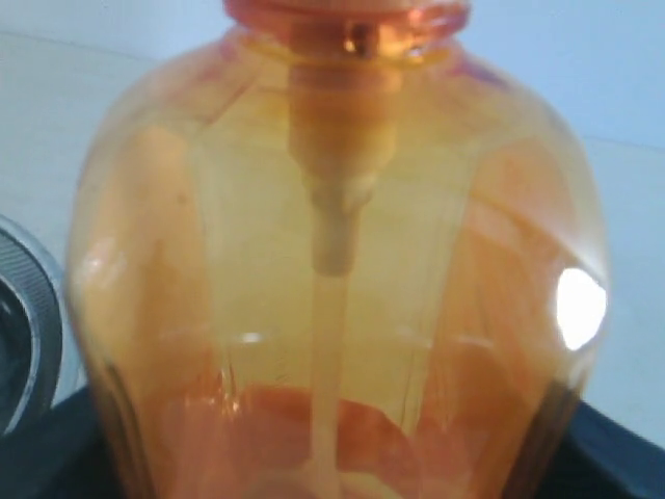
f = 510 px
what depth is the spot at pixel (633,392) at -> 310 millimetres
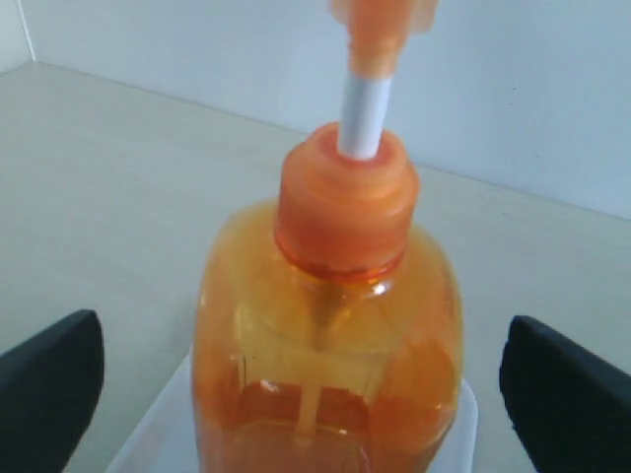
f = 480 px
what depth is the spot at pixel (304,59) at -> 540 millimetres
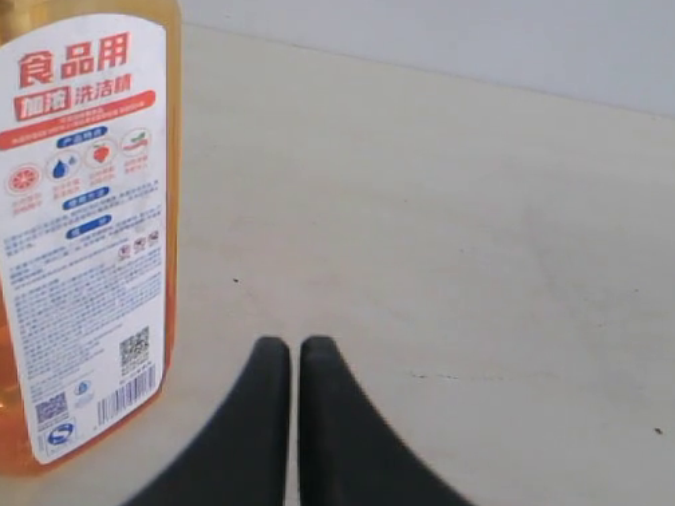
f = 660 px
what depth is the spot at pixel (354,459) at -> 78 millimetres
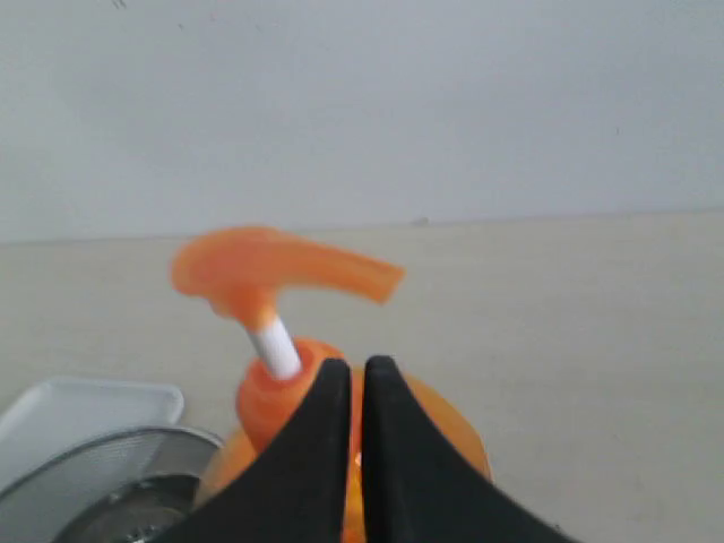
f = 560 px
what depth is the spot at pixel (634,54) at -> 486 millimetres
